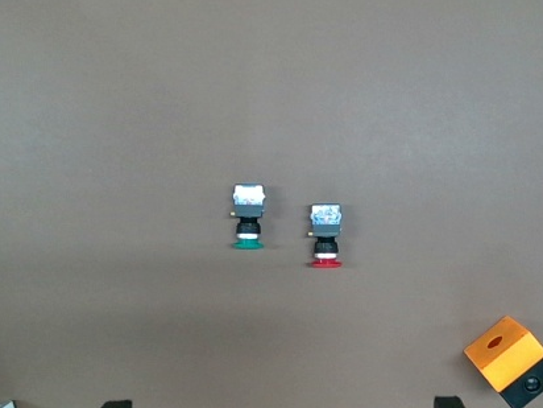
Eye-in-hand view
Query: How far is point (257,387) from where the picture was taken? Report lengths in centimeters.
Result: About 65.6 centimeters.
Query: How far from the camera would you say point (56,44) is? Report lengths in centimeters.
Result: About 65.9 centimeters.
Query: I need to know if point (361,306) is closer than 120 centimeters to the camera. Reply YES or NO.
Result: YES.
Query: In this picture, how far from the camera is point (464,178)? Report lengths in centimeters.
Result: About 61.0 centimeters.
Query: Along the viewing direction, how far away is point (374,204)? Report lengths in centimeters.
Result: About 62.5 centimeters.
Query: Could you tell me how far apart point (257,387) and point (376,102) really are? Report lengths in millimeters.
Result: About 391 millimeters.
